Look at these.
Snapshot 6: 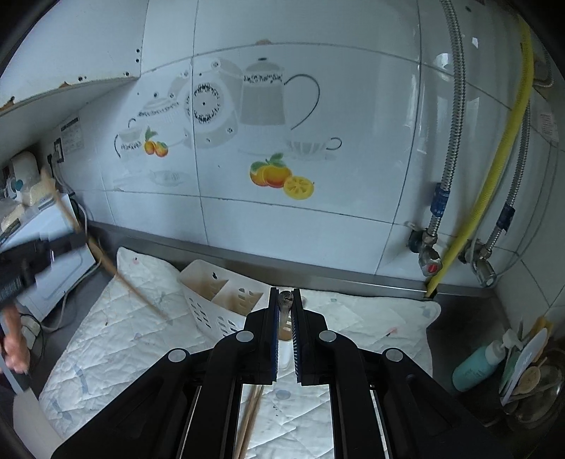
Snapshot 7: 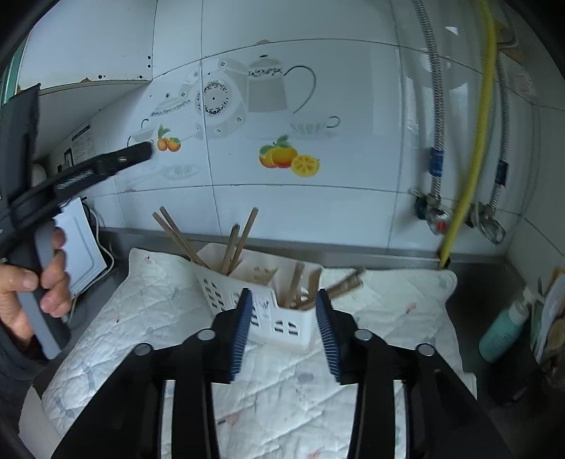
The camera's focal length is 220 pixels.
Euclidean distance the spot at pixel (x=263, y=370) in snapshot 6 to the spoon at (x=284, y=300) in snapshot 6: 0.05 meters
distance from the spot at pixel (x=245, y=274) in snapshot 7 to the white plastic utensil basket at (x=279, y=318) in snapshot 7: 0.09 meters
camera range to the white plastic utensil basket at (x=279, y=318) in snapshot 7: 0.29 meters
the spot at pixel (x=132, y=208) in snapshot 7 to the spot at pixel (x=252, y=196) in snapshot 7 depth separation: 0.09 meters
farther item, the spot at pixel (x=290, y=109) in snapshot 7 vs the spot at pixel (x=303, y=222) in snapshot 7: the spot at pixel (x=303, y=222) in snapshot 7
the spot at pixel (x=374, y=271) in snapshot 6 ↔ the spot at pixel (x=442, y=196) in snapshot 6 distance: 0.19 meters
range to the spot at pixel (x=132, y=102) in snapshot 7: 0.32 meters
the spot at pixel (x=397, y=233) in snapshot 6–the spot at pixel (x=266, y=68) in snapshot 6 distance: 0.32 meters
